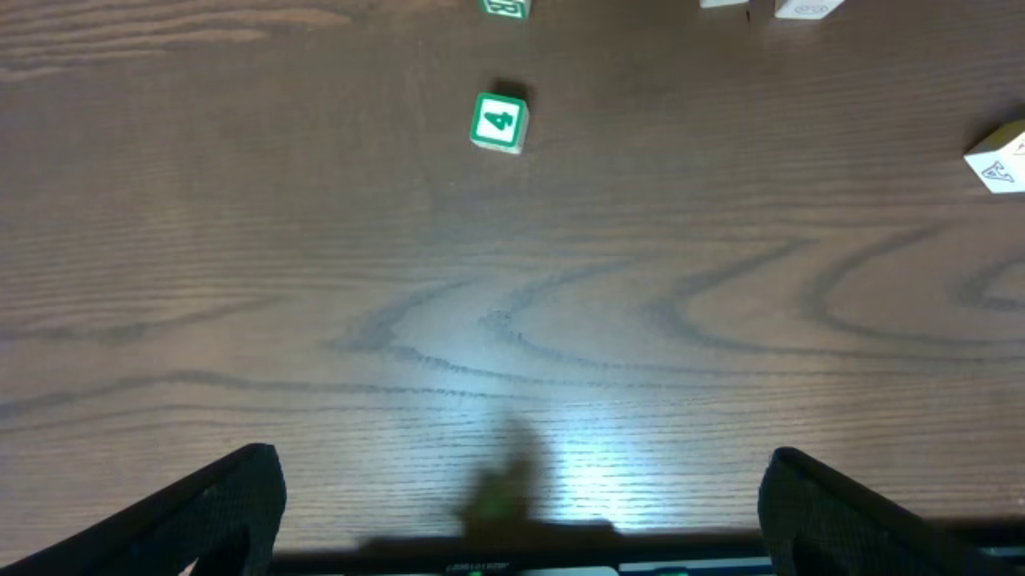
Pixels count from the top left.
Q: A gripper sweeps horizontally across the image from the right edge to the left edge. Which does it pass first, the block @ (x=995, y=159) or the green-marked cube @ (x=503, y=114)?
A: the block
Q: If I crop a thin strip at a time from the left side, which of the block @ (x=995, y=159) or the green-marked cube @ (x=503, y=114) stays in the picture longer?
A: the block
